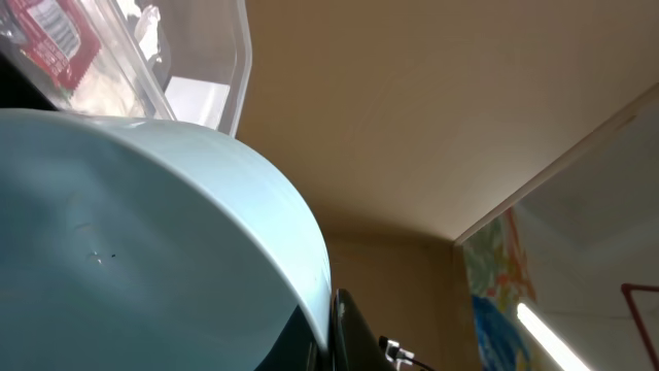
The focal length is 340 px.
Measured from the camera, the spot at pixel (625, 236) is 195.8cm away.
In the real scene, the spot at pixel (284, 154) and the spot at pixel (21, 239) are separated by 74.5cm, point to point.
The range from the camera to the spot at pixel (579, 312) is 200.8cm.
